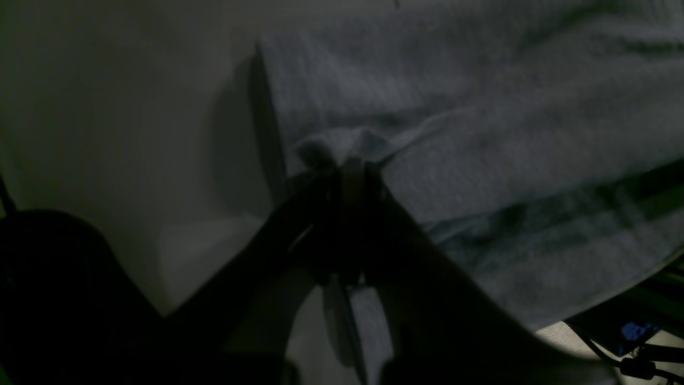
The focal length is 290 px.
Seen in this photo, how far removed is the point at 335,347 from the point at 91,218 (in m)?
0.13

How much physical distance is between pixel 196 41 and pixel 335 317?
0.15m

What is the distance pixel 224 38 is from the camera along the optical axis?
5.18 inches

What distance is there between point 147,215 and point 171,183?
1.9 cm

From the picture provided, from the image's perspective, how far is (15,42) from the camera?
0.394 feet

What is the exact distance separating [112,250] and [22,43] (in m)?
0.10

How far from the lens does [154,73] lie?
12.9cm

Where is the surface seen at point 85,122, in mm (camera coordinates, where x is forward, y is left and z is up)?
(127, 116, 33)

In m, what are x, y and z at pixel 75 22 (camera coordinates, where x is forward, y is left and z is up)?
(0.123, 0.118, 0.075)

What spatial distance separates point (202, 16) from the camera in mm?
130

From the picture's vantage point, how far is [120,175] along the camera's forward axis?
131mm

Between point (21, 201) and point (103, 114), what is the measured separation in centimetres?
5.3

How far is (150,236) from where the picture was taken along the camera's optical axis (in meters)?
0.14

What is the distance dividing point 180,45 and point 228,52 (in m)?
0.02

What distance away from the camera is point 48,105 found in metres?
0.12

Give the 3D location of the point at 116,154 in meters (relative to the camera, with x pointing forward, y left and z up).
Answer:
(0.130, 0.105, 0.019)

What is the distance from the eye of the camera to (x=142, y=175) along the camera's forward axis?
13.3cm

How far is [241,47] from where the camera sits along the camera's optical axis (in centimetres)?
13.3
